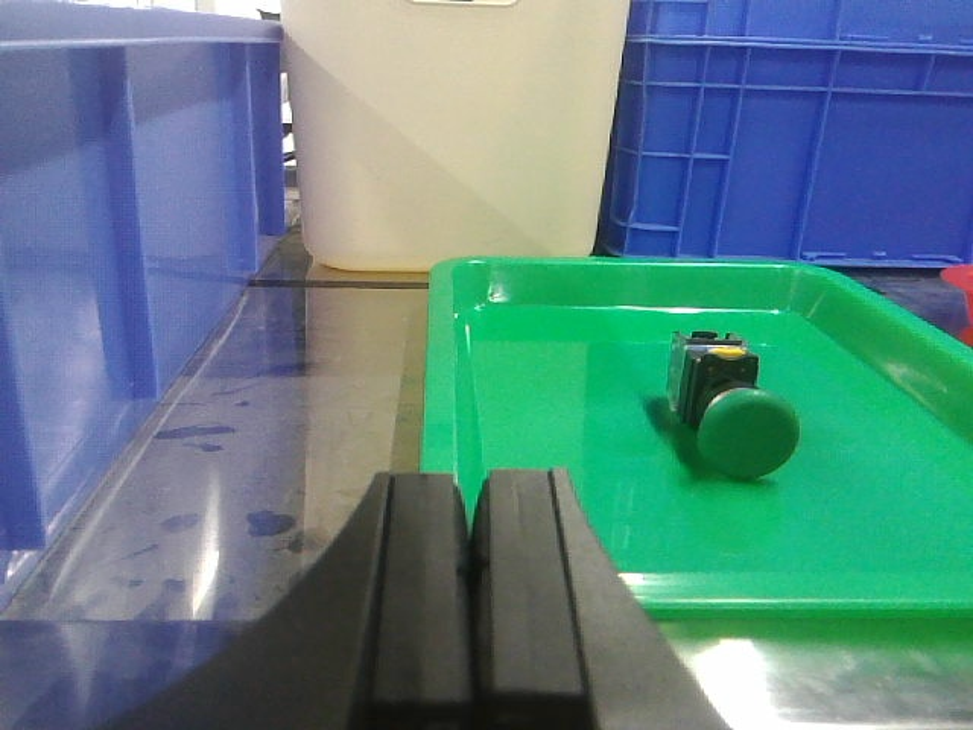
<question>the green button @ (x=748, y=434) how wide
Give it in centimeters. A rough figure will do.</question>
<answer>Approx. 4cm</answer>
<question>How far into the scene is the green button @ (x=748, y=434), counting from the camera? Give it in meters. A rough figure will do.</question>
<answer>Approx. 0.29m</answer>
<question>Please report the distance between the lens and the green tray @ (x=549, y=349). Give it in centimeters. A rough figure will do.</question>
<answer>Approx. 42cm</answer>
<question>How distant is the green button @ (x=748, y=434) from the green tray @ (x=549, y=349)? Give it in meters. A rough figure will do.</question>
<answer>Approx. 0.15m</answer>
